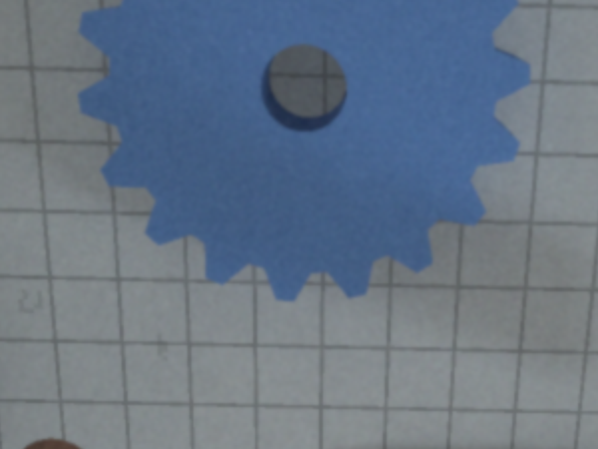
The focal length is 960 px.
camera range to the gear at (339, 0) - 4.1 inches.
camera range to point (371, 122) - 4.2 inches.
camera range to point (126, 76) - 4.2 inches.
